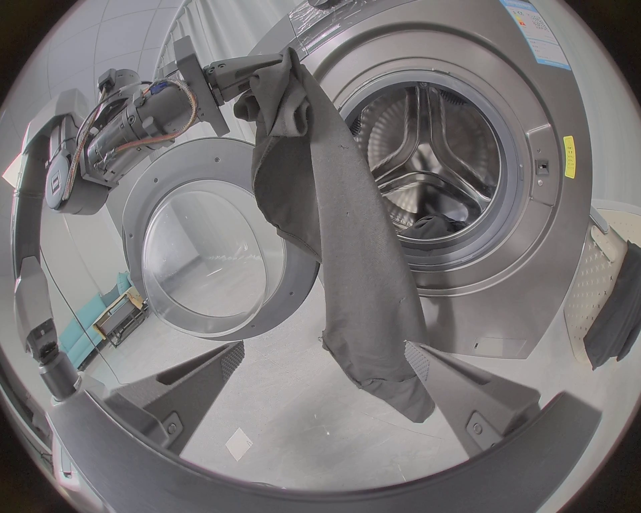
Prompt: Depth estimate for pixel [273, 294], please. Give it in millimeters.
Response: 369 millimeters

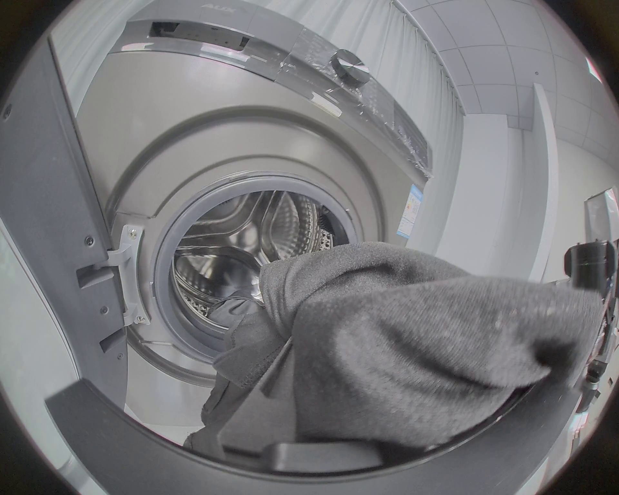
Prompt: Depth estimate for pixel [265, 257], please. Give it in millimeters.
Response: 516 millimeters

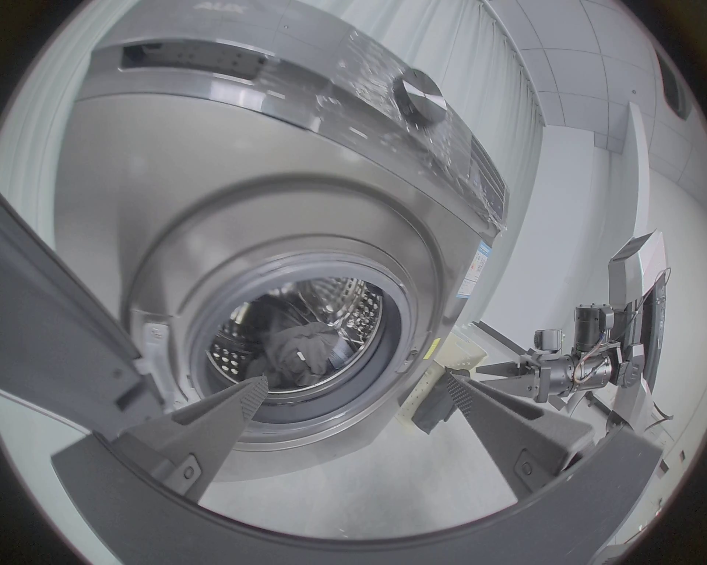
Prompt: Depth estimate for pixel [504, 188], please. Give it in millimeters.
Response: 274 millimeters

